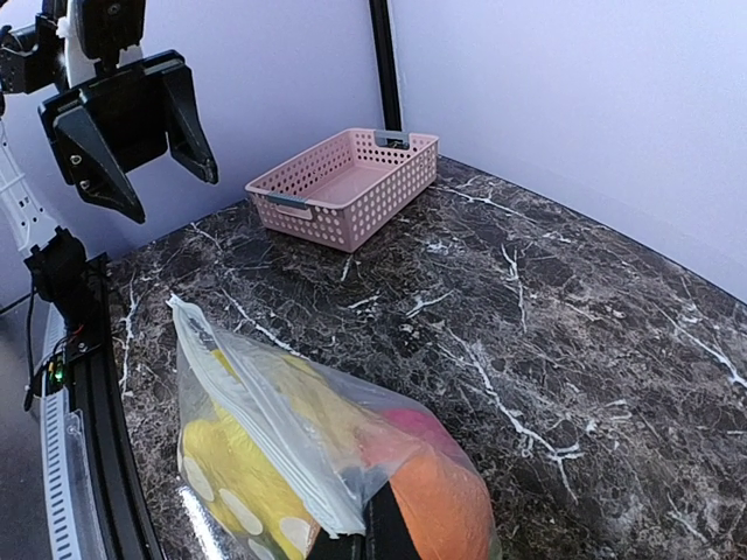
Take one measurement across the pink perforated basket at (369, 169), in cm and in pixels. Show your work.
Real size ≈ 31.3 cm
Edge pixels: (276, 230), (437, 140)
Size in pixels = √((437 - 276)² + (230 - 140)²) = 184 px
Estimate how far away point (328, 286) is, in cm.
51.8
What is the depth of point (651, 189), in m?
0.477
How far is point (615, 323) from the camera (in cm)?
39.7
